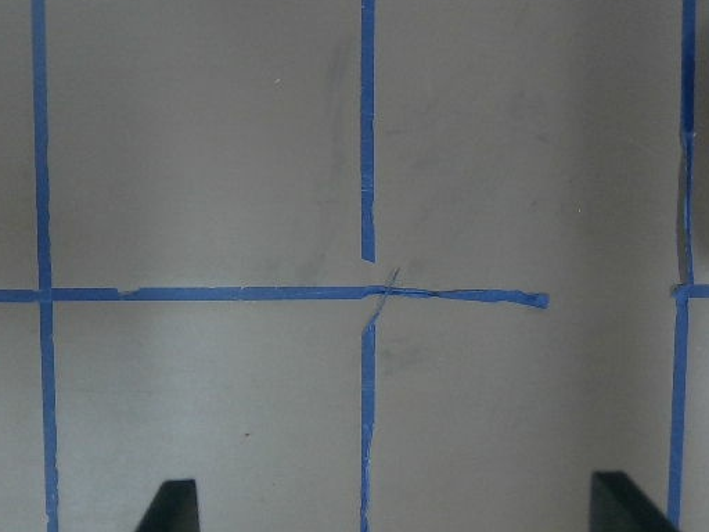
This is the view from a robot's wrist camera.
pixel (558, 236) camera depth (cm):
49
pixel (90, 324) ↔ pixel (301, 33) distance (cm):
27
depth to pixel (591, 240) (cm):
49
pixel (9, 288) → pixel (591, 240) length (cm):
44
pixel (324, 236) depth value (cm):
48
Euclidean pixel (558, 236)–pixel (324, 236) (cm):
18
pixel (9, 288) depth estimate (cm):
48
